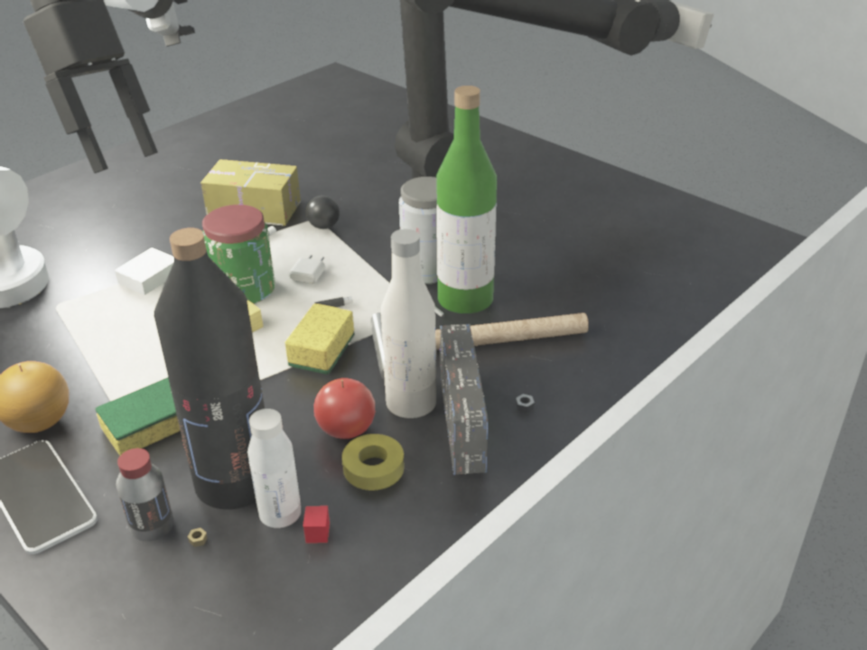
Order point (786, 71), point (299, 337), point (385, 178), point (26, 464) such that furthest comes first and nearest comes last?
point (786, 71) → point (385, 178) → point (299, 337) → point (26, 464)

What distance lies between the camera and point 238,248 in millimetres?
1235

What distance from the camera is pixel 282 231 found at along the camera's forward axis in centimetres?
145.1

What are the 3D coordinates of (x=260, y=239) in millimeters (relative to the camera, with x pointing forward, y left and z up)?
(1251, 228, 113)

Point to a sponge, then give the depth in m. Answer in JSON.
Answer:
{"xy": [320, 338], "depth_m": 1.171}

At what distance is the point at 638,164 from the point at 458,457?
8.200ft

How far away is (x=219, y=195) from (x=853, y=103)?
2779 millimetres

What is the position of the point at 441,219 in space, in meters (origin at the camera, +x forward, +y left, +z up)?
(1.213, -0.010, 0.134)

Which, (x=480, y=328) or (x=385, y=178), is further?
(x=385, y=178)

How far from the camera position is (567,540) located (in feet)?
2.756

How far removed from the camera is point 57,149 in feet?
11.398

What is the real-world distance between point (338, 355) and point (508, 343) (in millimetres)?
219

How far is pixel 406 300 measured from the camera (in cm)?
102.4

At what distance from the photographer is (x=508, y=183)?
156.6cm

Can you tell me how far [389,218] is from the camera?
1.480 metres

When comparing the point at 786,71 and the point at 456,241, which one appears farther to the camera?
the point at 786,71

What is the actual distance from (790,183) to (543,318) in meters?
2.288

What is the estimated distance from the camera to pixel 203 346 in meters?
0.873

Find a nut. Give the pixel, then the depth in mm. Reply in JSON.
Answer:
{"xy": [525, 403], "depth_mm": 1133}
